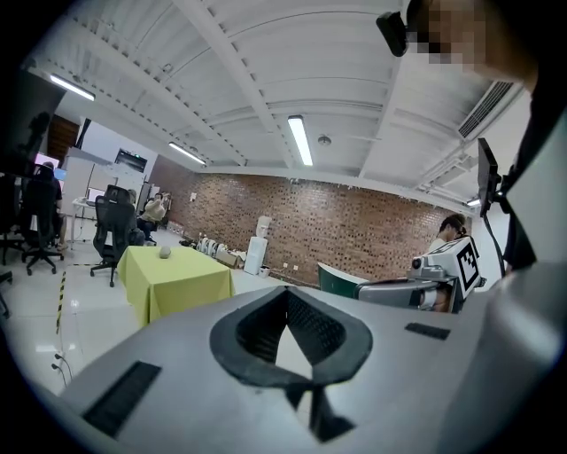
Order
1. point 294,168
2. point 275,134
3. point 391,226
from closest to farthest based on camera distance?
point 275,134 < point 391,226 < point 294,168

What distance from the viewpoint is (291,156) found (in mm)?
3055

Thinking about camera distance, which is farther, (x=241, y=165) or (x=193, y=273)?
(x=241, y=165)

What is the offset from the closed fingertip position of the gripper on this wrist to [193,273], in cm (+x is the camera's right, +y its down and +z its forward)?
(-59.1, 27.2, 62.0)

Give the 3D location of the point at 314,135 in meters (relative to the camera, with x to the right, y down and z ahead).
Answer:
(0.541, -1.578, 2.138)

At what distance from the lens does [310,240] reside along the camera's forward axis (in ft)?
9.567

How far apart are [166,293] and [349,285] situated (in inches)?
90.67

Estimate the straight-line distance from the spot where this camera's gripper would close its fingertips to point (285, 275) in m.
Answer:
3.082

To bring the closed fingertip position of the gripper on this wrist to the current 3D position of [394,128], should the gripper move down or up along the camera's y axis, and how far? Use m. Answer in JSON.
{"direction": "up", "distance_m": 1.404}

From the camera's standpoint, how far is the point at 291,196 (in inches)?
124.80

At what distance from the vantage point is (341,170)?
294.8cm

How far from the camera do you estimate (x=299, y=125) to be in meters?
1.487

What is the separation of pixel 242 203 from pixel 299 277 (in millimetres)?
2388

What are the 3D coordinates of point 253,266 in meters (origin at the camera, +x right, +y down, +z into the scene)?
(-0.694, 0.980, 2.871)

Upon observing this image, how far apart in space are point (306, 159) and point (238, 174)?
2302 millimetres

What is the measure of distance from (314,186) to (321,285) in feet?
7.074

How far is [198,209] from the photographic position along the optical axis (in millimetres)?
4008

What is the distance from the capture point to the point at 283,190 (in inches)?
128.30

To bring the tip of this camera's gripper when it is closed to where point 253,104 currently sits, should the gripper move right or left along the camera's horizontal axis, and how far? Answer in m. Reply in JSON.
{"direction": "left", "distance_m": 0.437}

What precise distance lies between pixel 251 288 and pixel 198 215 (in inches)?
126.47

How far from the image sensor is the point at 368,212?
8.625 ft

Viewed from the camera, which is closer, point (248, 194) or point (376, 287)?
point (376, 287)

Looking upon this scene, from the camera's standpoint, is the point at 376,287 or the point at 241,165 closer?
the point at 376,287

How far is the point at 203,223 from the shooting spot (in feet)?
12.669

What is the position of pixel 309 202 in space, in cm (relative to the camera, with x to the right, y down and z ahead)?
(56.9, -46.3, 302.8)

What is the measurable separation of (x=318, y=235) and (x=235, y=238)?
215.6cm

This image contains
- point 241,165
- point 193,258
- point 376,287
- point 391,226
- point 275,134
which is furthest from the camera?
point 241,165
